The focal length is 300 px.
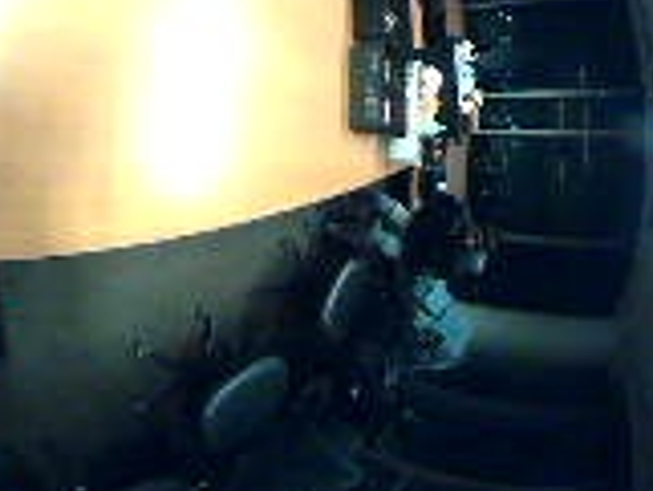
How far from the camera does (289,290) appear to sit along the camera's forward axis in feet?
7.833

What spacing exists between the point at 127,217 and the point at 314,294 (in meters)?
2.339

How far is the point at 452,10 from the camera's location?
2.759m

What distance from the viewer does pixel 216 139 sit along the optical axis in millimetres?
567

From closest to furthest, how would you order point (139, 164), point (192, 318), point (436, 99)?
1. point (139, 164)
2. point (436, 99)
3. point (192, 318)

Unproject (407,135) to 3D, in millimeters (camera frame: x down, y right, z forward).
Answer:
(-439, 360, 1241)

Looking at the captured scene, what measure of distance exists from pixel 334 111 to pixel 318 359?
6.583 ft

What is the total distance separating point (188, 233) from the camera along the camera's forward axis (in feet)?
1.887

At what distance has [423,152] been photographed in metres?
1.356

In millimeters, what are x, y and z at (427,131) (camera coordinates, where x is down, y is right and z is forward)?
(-495, 495, 1357)

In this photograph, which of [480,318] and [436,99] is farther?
[480,318]

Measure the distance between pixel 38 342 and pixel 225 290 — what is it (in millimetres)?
1028

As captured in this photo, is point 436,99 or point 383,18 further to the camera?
point 436,99

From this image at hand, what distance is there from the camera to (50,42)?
0.237m

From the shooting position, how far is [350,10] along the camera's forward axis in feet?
3.025

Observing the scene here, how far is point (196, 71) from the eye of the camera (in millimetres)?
468

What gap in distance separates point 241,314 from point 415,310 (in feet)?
3.544

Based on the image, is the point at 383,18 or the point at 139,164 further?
the point at 383,18

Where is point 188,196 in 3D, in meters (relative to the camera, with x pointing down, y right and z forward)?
(-0.082, -0.265, 0.549)

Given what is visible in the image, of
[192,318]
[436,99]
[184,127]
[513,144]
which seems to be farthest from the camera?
[513,144]

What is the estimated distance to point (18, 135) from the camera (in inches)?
10.10

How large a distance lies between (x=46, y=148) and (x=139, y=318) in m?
1.246

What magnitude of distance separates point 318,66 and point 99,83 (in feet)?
2.199
